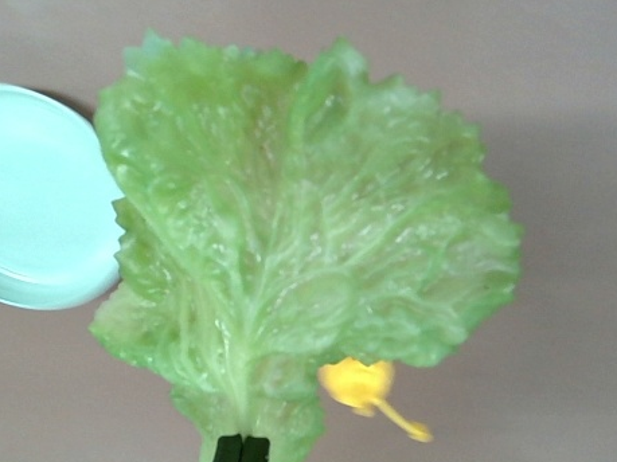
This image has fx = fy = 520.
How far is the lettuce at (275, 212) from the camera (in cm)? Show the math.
True size ~ 12.0 cm
Opposite edges: (104, 346), (428, 93)
Apparent size = sqrt((428 - 104)**2 + (346 - 93)**2) = 411 px
Distance = focal length * true size / apparent size = 520 * 12.0 / 411 = 15.2 cm
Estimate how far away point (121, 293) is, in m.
0.159
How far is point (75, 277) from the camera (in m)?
0.487
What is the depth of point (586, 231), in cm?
47.3
